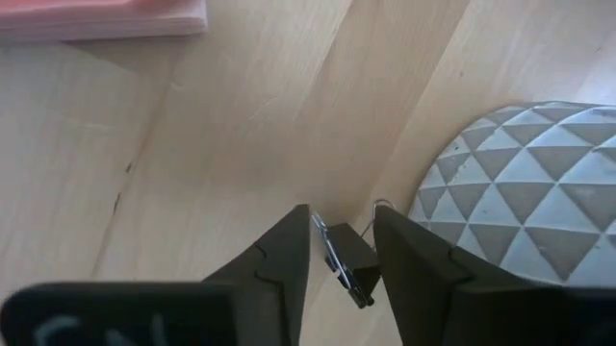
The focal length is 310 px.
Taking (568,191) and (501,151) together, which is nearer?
(568,191)

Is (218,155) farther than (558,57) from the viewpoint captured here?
No

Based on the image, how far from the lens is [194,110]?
102mm

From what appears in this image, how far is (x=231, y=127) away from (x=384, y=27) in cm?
6.6

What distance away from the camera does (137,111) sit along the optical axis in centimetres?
9.7

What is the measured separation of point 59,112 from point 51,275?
56 millimetres

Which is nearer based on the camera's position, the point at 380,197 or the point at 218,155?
the point at 218,155

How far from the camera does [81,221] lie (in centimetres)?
10.2

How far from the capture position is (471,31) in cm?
12.6

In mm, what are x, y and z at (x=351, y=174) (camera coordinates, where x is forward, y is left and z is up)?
(130, -19, 0)

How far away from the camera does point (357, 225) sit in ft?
0.459

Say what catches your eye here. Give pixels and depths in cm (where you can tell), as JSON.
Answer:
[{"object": "small black clip", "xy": [351, 264], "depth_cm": 11.5}, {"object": "wire handle", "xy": [321, 230]}, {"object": "white plant pot", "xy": [521, 192], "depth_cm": 11.0}]

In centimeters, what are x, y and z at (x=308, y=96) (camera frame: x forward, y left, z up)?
(11.3, -0.1, 2.8)

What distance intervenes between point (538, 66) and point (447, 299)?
139mm

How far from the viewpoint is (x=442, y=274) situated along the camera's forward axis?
0.061 meters

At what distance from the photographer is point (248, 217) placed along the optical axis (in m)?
0.121

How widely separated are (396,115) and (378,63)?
0.074 feet

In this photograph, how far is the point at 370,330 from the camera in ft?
0.548
